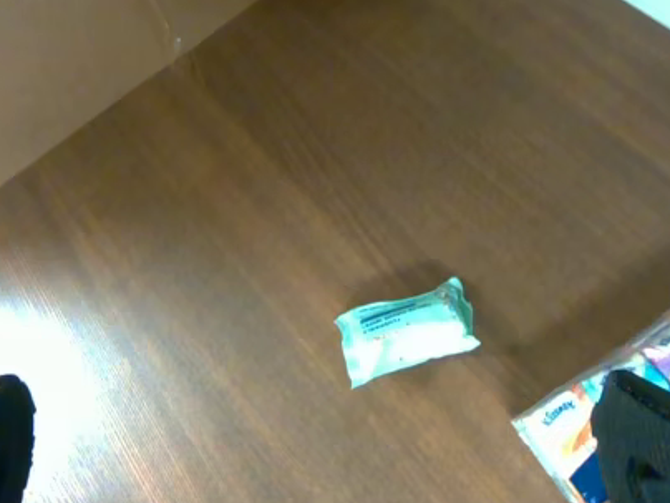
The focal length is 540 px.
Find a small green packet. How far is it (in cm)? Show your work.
Position in the image: (408, 331)
Edges: (344, 351), (472, 310)
Apparent size = √((472 - 344)² + (351 - 310)²) = 134 px
Physical size ≈ 11.5 cm
Depth = focal length × physical size / apparent size = 540 × 11.5 / 134 = 46.3 cm
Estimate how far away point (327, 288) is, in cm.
51.6
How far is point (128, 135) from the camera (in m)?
0.611
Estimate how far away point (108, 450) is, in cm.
47.9
